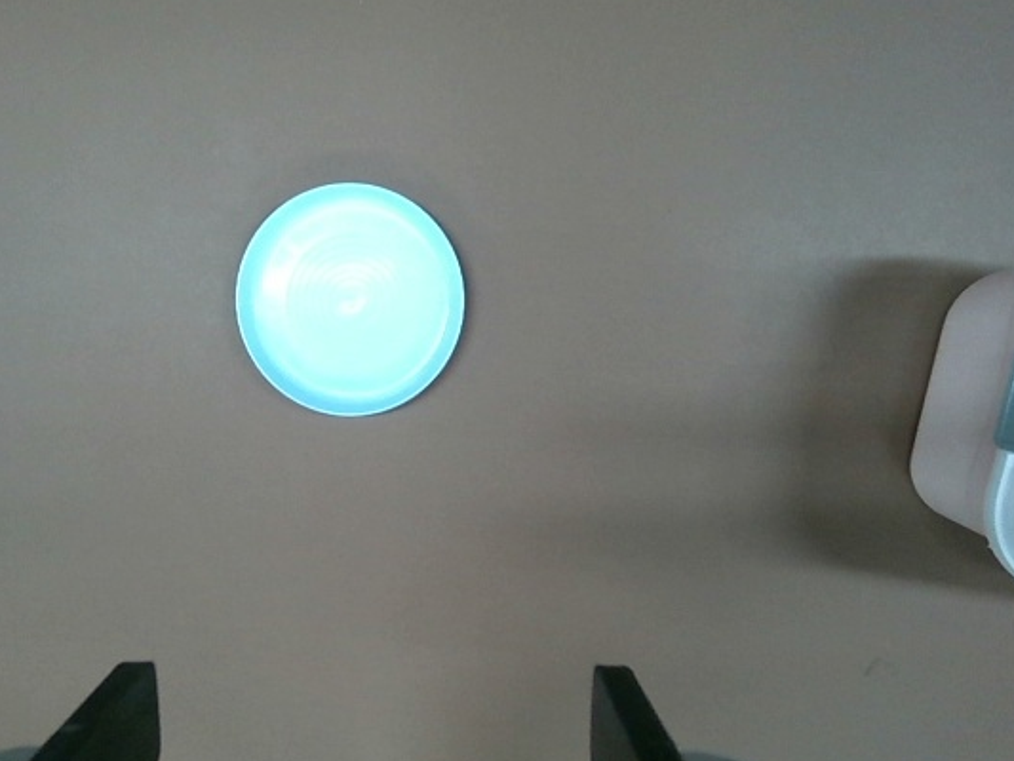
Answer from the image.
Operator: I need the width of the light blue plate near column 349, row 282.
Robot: About 0.184 m.
